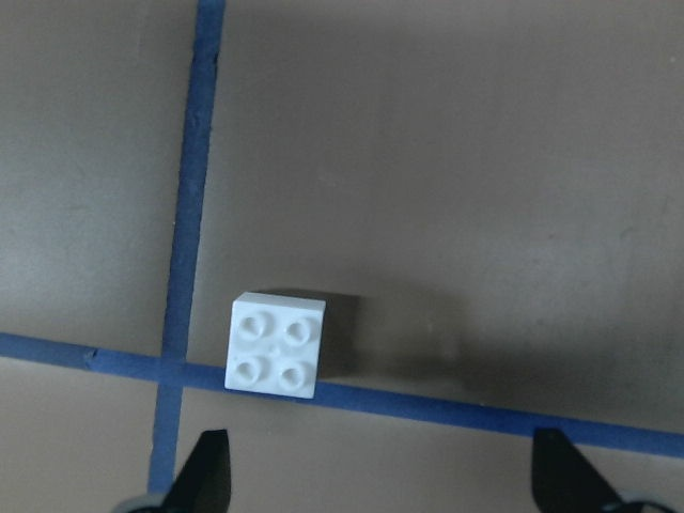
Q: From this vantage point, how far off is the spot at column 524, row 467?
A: 0.198 metres.
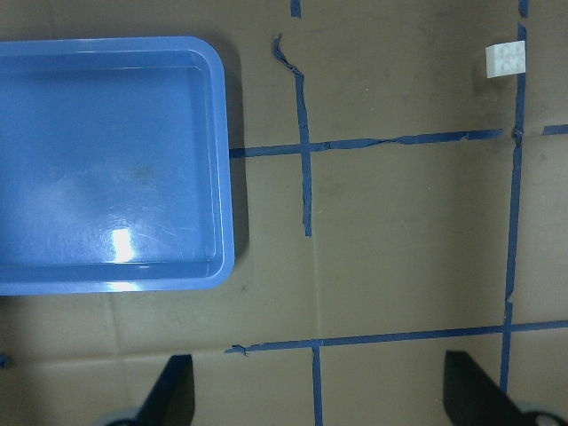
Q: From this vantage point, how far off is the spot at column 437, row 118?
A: 0.453 metres.
